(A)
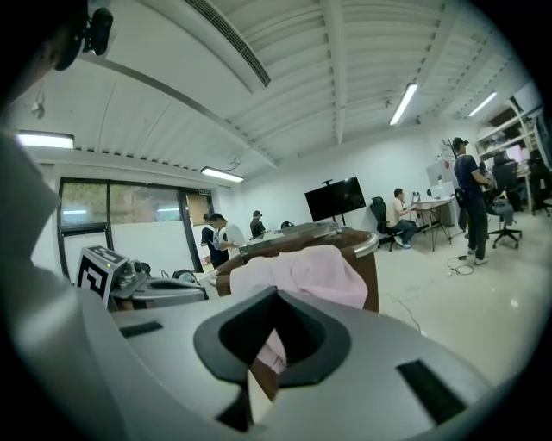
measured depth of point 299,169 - 11 feet.
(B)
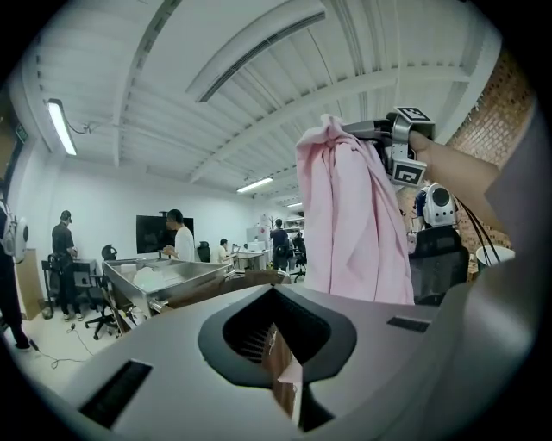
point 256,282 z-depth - 2 feet.
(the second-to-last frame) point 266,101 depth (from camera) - 5 feet.
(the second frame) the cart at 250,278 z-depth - 2 feet.
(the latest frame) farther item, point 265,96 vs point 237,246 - Point 237,246.
